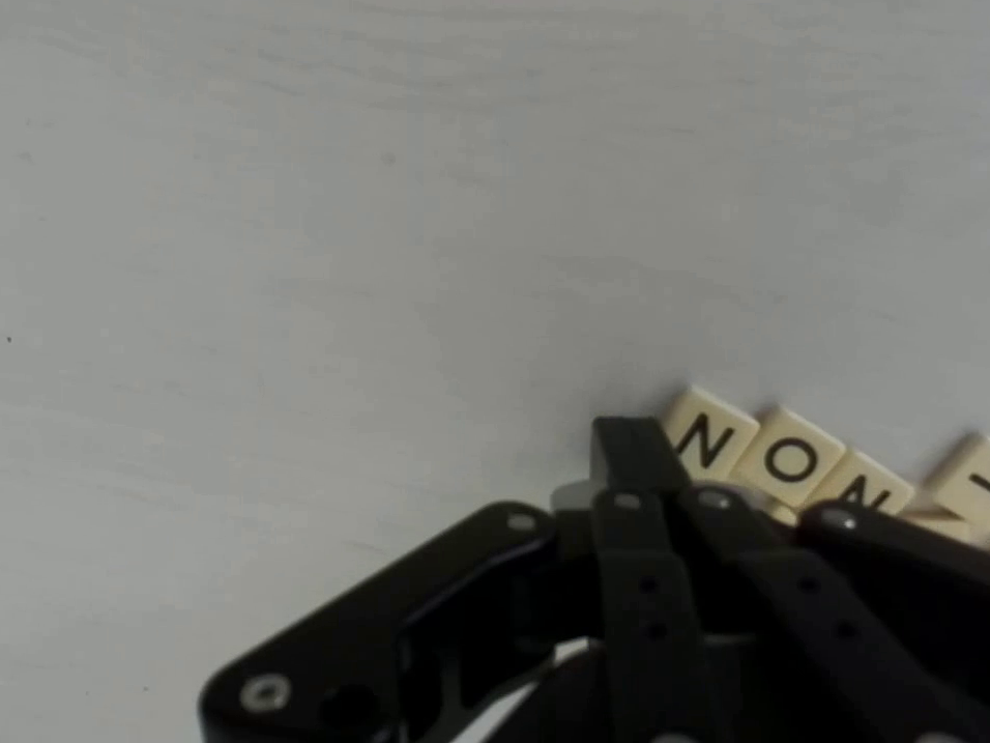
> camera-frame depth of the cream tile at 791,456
approximately 173 millimeters
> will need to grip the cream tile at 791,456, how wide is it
approximately 19 millimeters
